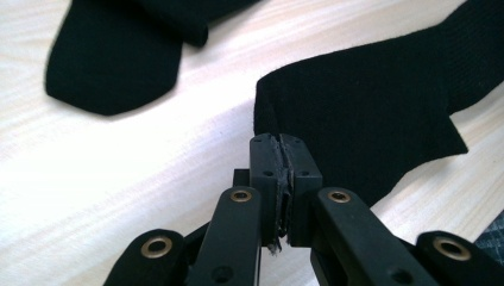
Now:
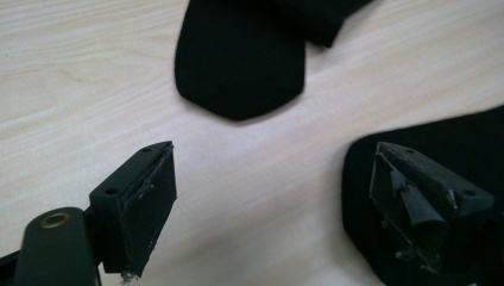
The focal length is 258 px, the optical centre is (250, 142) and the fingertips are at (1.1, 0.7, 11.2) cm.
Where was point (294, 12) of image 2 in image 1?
[160, 16]
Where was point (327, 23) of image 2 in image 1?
[191, 24]
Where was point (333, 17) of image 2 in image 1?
[195, 19]
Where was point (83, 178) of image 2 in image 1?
out of view
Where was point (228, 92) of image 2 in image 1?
[98, 90]
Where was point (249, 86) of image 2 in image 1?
[119, 84]
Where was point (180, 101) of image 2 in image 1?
[49, 101]
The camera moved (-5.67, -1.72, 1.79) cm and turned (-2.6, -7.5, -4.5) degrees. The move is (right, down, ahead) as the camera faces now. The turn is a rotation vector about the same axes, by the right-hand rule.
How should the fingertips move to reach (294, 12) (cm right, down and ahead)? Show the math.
Same point in image 1: (160, 16)
Lens distortion: small
Without the rotation = (160, 16) rotated by (2.6, 7.5, 4.5) degrees = (205, 0)
Shift in x = 205 − 294 = -89 px
Pixels from centre = 205 − 250 = -45 px
Depth = (focal length × move right − pixels from centre × move ahead) ÷ shift = (258 × (-5.67) − (-45) × 1.79) ÷ (-89) = (-1462.86 − (-80.55)) ÷ (-89) = -1382.31 ÷ (-89) = 15.5 cm
Right of the camera = (x − centre x) × depth ÷ focal length = (294 − 250) × 15.5 ÷ 258 = 2.6 cm
Down from the camera = (y − centre y) × depth ÷ focal length = (12 − 142) × 15.5 ÷ 258 = -7.8 cm
Offset = (right, down, depth) − fingertips = (2.6, -7.8, 15.5) − (1.1, 0.7, 11.2) = (1.5, -8.5, 4.3) cm
Between the fingers? no
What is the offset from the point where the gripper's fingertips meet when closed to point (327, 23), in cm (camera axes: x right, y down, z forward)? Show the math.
Same point in image 1: (191, 24)
Lens distortion: small
Without the rotation = (191, 24) rotated by (2.6, 7.5, 4.5) degrees = (235, 9)
Shift in x = 235 − 327 = -92 px
Pixels from centre = 235 − 250 = -15 px
Depth = (focal length × move right − pixels from centre × move ahead) ÷ shift = (258 × (-5.67) − (-15) × 1.79) ÷ (-92) = (-1462.86 − (-26.85)) ÷ (-92) = -1436.01 ÷ (-92) = 15.6 cm
Right of the camera = (x − centre x) × depth ÷ focal length = (327 − 250) × 15.6 ÷ 258 = 4.7 cm
Down from the camera = (y − centre y) × depth ÷ focal length = (23 − 142) × 15.6 ÷ 258 = -7.2 cm
Offset = (right, down, depth) − fingertips = (4.7, -7.2, 15.6) − (1.1, 0.7, 11.2) = (3.6, -7.9, 4.4) cm
Between the fingers? no
